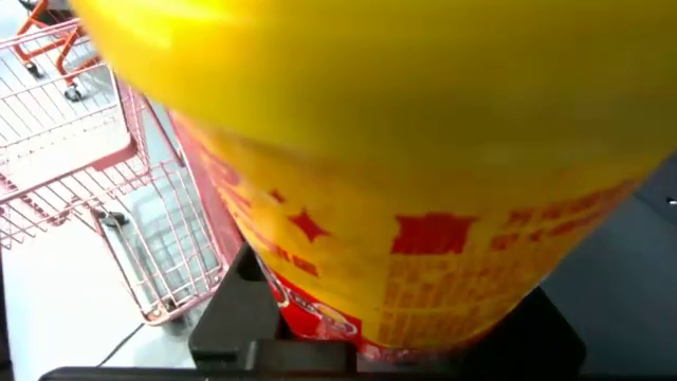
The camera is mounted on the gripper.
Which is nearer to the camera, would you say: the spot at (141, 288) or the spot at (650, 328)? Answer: The spot at (650, 328).
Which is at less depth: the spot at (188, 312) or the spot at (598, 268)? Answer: The spot at (598, 268).
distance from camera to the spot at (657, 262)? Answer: 246 mm.
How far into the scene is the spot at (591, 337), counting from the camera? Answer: 216 mm.
